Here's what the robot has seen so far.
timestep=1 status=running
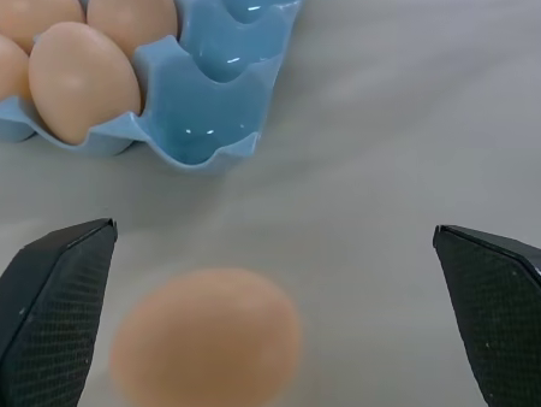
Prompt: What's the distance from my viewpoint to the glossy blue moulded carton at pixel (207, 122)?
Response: 7.6 inches

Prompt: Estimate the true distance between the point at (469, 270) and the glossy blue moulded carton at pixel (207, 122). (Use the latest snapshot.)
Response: 5.0 inches

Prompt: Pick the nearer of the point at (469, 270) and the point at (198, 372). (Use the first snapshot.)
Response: the point at (469, 270)

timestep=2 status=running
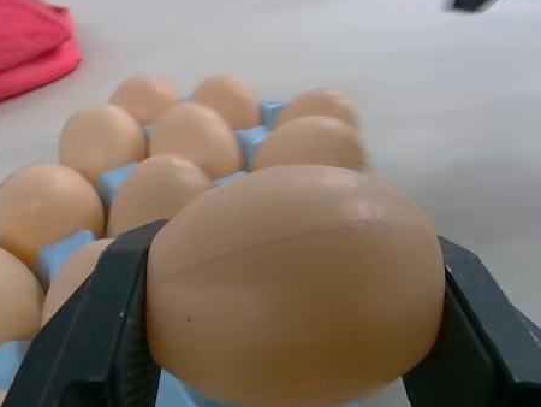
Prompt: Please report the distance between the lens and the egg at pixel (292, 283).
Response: 2.6 inches

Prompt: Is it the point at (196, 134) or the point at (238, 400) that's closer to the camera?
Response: the point at (238, 400)

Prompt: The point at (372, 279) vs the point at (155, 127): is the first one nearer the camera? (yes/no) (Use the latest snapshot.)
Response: yes

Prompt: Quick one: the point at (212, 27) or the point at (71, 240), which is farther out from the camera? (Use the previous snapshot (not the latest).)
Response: the point at (212, 27)

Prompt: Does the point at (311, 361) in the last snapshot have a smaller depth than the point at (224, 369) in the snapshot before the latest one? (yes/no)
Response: yes

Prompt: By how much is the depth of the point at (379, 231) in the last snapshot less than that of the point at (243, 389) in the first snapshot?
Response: 1.9 inches

